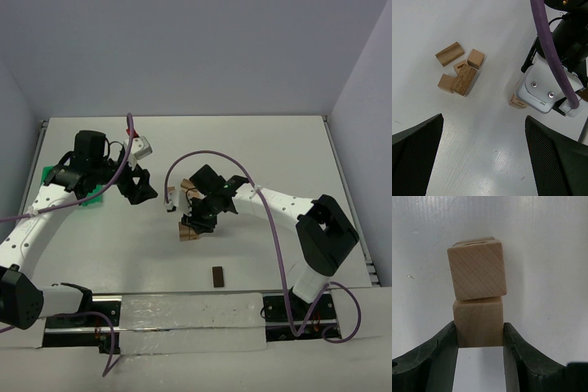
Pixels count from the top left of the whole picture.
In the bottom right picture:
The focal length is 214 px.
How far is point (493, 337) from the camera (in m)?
0.133
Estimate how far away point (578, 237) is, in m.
0.182
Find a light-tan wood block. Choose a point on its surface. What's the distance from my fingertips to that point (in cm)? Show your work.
Where the fingertips would meet: pixel (480, 326), depth ≈ 14.9 cm
Light-tan wood block: pixel (478, 321), depth ≈ 12.9 cm
Forward = object depth - fingertip depth = 12.9 - 14.9 = -2.0 cm
Right of the fingertips ≈ 0.0 cm
Down from the fingertips ≈ -0.5 cm
Straight-line distance = sqrt(forward^2 + right^2 + down^2) = sqrt((-2.0)^2 + 0.0^2 + (-0.5)^2) = 2.1 cm
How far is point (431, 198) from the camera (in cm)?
17.4
